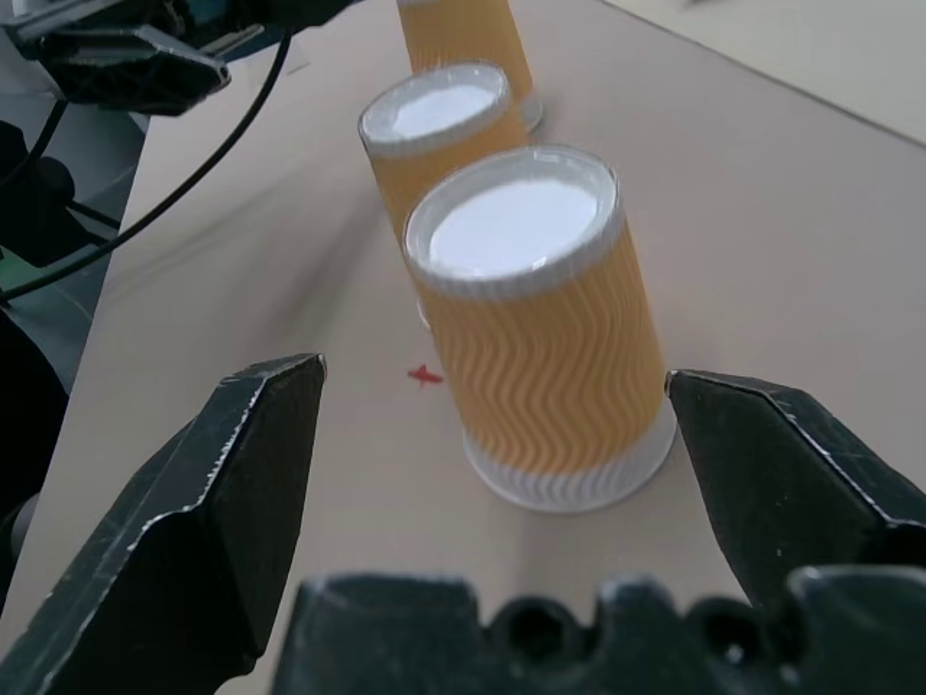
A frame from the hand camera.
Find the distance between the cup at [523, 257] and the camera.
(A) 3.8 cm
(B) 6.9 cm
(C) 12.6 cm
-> C
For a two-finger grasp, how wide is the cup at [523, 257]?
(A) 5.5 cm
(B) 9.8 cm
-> A
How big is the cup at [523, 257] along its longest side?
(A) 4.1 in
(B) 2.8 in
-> A
